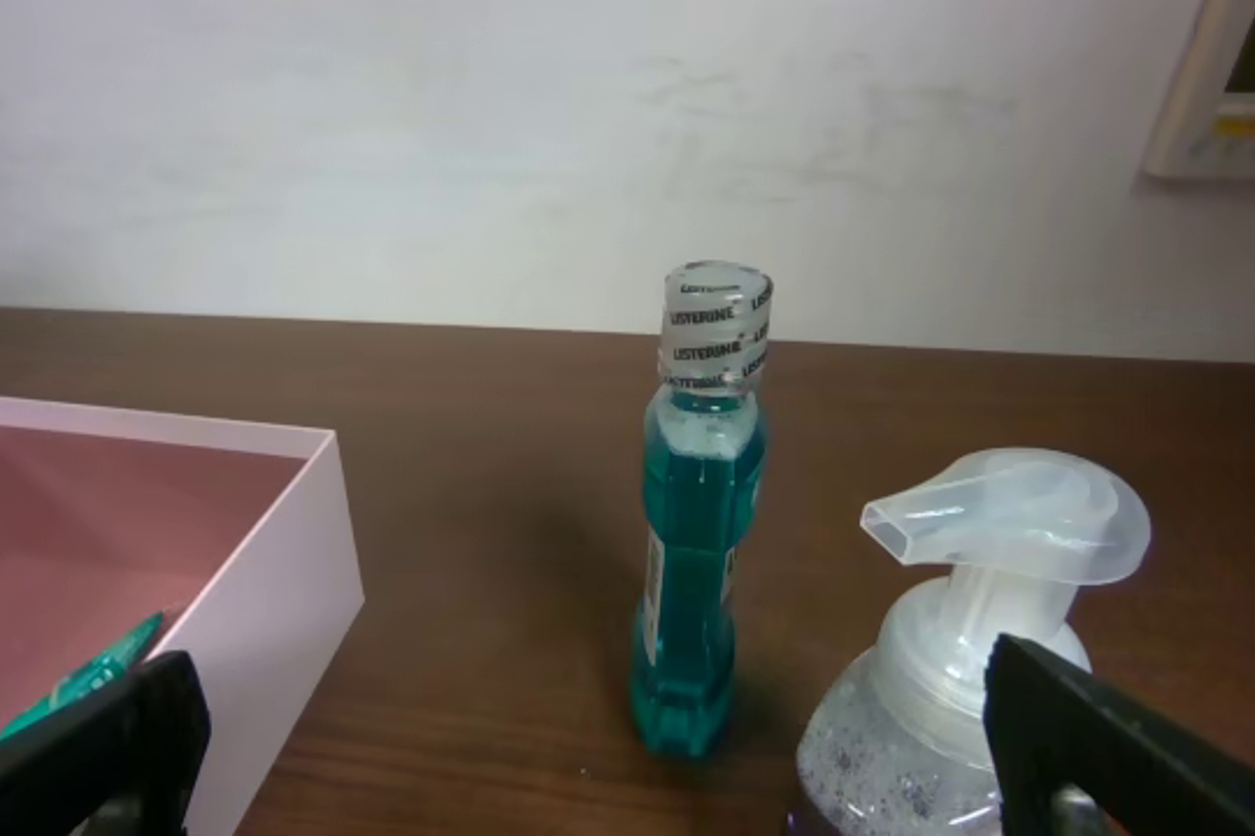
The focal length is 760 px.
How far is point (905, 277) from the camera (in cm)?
57.2
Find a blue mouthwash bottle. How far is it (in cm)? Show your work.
Position in the image: (703, 419)
Opposite edges: (647, 506), (751, 512)
Apparent size = √((751 − 647)² + (512 − 506)²) = 104 px
Real size ≈ 3.1 cm
Distance = focal length × real size / apparent size = 760 × 3.1 / 104 = 22.7 cm
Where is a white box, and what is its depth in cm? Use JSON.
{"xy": [38, 521], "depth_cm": 36.0}
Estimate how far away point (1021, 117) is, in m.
0.51
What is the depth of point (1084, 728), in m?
0.07
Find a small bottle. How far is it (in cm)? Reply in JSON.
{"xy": [1023, 514], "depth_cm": 13.9}
